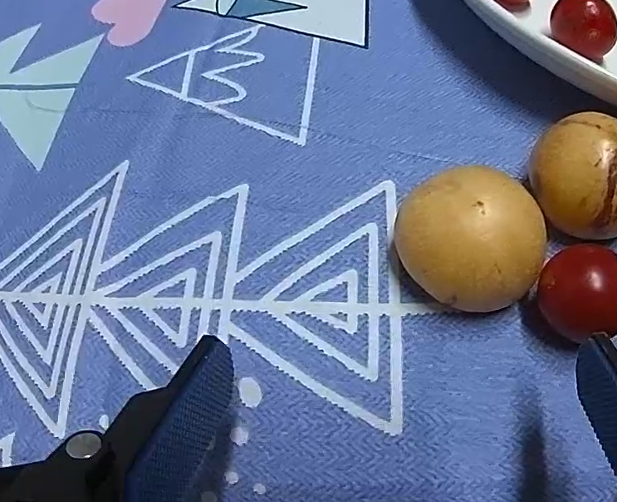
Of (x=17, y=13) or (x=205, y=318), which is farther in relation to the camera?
(x=17, y=13)

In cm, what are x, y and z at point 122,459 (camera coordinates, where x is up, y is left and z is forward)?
(-3.6, 3.3, 8.0)

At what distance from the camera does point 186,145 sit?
0.20 meters

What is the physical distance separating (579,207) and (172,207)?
14.1cm

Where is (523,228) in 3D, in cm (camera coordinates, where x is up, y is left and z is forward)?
(0.6, -6.0, 13.3)

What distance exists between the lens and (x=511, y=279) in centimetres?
13.5

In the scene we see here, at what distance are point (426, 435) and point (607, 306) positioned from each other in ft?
0.21

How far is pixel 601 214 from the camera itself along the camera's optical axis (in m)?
0.14

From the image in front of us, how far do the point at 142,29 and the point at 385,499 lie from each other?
24.2 centimetres

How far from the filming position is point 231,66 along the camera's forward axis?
220 millimetres

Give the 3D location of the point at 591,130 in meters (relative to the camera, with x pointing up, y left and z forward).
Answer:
(0.038, -0.090, 0.142)

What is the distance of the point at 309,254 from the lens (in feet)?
0.56

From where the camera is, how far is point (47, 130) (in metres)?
0.21

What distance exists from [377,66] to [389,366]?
131mm

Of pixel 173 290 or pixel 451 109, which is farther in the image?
pixel 451 109

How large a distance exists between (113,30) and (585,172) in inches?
9.48

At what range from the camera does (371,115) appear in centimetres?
19.8

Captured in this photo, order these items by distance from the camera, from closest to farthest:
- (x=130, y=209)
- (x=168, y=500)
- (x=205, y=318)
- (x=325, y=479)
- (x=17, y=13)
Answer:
1. (x=168, y=500)
2. (x=325, y=479)
3. (x=205, y=318)
4. (x=130, y=209)
5. (x=17, y=13)

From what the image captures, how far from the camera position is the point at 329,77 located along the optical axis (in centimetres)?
21.0

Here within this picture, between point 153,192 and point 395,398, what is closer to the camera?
point 395,398

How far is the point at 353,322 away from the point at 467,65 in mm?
128

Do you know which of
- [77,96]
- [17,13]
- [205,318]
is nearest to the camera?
[205,318]

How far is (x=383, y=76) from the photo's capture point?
0.21 m
